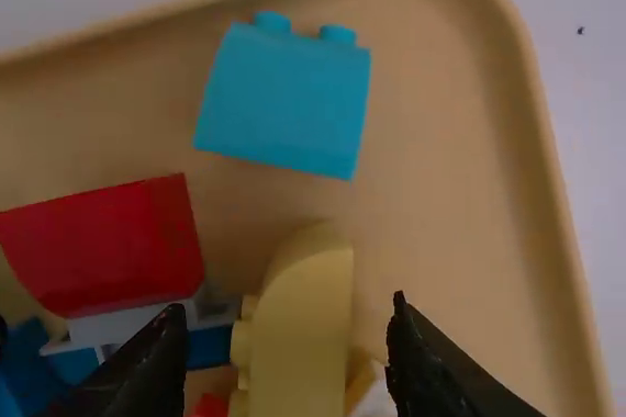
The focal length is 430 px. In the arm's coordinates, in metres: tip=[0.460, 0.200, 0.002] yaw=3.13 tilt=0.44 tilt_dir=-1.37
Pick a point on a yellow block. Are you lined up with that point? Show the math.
Yellow block: pixel (302, 356)
Spot straight below the gripper: (286, 328)
Gap right in the image ≈ 0.004 m
Gap up in the image ≈ -0.003 m
Image right, in the arm's axes = (cos(yaw), sin(yaw)) = (cos(3.13), sin(3.13)) = (-1.000, 0.012)
Image up, in the arm's axes = (-sin(yaw), cos(yaw)) = (-0.012, -1.000)
Move = gap right × image right + gap up × image up = 0.004 × (-1.000, 0.012) + (-0.003) × (-0.012, -1.000) = (-0.004, 0.003) m
Goal = tip + move = (0.460, 0.200) + (-0.004, 0.003) = (0.456, 0.203) m
Length of the move = √((-0.004)² + 0.003²) = 0.005 m
Lined up (within 0.02 m)? 0.005 < 0.02, so yes
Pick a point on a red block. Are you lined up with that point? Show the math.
Red block: pixel (104, 240)
Spot straight below the gripper: (286, 328)
Gap right in the image ≈ -0.038 m
Gap up in the image ≈ 0.021 m
Image right, in the arm's axes = (cos(yaw), sin(yaw)) = (cos(3.13), sin(3.13)) = (-1.000, 0.012)
Image up, in the arm's axes = (-sin(yaw), cos(yaw)) = (-0.012, -1.000)
Move = gap right × image right + gap up × image up = -0.038 × (-1.000, 0.012) + 0.021 × (-0.012, -1.000) = (0.038, -0.021) m
Goal = tip + move = (0.460, 0.200) + (0.038, -0.021) = (0.498, 0.179) m
Length of the move = √(0.038² + (-0.021)²) = 0.043 m
Lined up (within 0.02 m)? 0.043 ≥ 0.02, so no
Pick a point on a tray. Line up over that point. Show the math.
Tray: pixel (494, 4)
Spot straight below the gripper: (286, 328)
Gap right in the image ≈ 0.050 m
Gap up in the image ≈ 0.076 m
Image right, in the arm's axes = (cos(yaw), sin(yaw)) = (cos(3.13), sin(3.13)) = (-1.000, 0.012)
Image up, in the arm's axes = (-sin(yaw), cos(yaw)) = (-0.012, -1.000)
Move = gap right × image right + gap up × image up = 0.050 × (-1.000, 0.012) + 0.076 × (-0.012, -1.000) = (-0.051, -0.075) m
Goal = tip + move = (0.460, 0.200) + (-0.051, -0.075) = (0.409, 0.125) m
Length of the move = √((-0.051)² + (-0.075)²) = 0.091 m
Lined up to begin with (within 0.02 m)? 0.091 ≥ 0.02, so no
